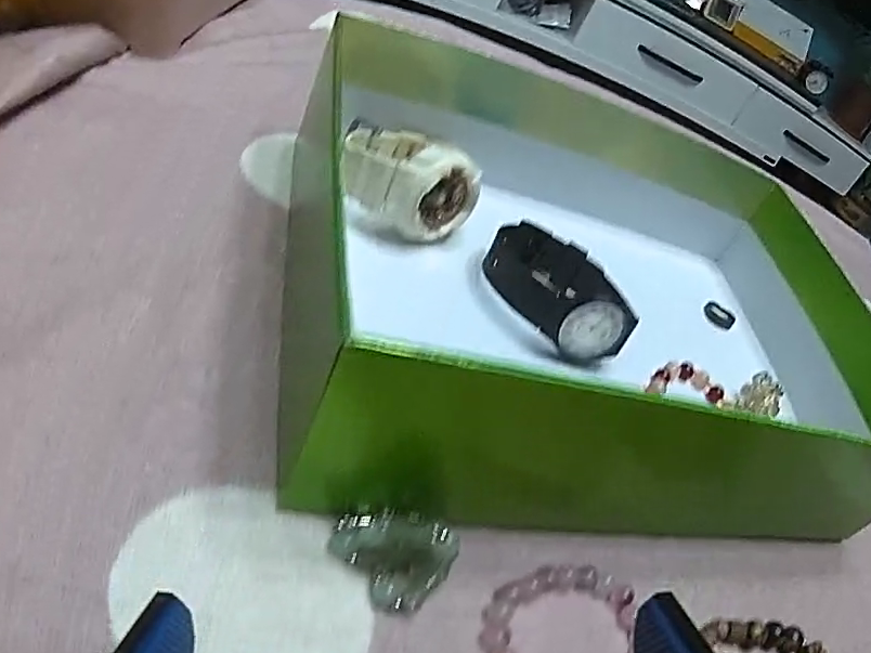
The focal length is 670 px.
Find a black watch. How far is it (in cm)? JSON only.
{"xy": [582, 323], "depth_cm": 25.9}
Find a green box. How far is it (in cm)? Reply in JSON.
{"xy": [467, 435], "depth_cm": 16.6}
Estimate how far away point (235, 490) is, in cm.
18.8
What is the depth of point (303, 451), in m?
0.166
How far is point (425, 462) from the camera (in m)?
0.174
